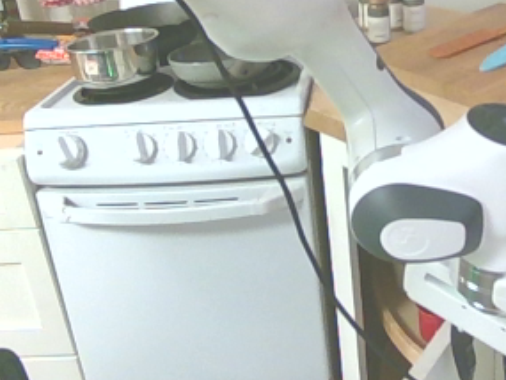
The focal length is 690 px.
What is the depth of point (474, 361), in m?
0.75
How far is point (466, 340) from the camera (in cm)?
71.6
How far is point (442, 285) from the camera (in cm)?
69.8
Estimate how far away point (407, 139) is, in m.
0.61
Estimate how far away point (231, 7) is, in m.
0.46
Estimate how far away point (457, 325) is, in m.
0.72
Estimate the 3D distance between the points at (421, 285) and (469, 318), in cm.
5.9
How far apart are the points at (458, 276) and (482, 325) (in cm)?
7.9
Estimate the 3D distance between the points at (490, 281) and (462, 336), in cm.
13.9
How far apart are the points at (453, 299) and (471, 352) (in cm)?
8.4
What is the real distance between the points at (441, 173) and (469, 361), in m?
0.29
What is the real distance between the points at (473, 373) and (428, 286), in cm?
12.9
